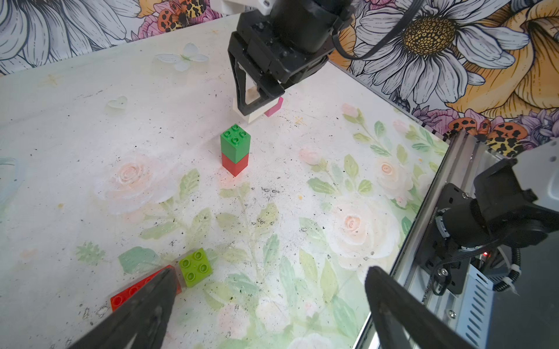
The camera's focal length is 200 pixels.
Right now, the green brick @ (235, 138) is 8.3 inches from the gripper tips.
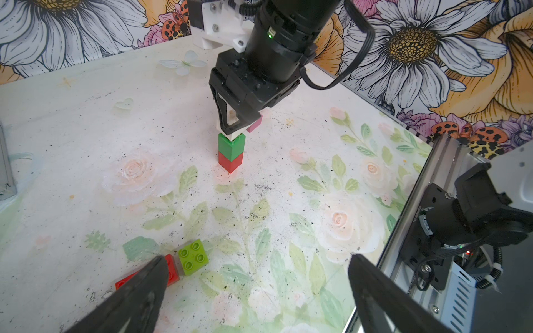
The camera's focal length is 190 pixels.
Right now, the green brick @ (232, 148) is 8.4 inches from the gripper tips.
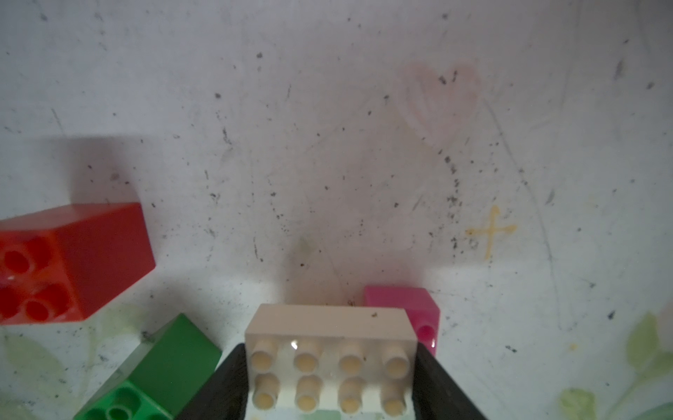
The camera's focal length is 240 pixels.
Right now, the small glossy pink brick is 1.8 inches from the gripper tips.
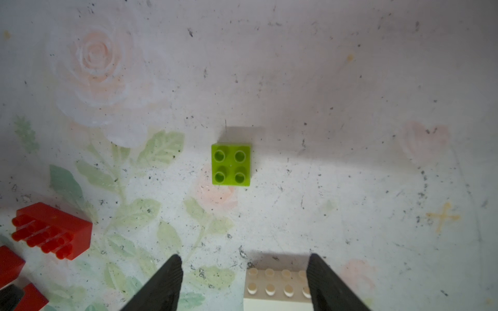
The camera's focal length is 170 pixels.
Right now, the lime lego brick @ (230, 156) is 2.8 inches from the gripper tips.
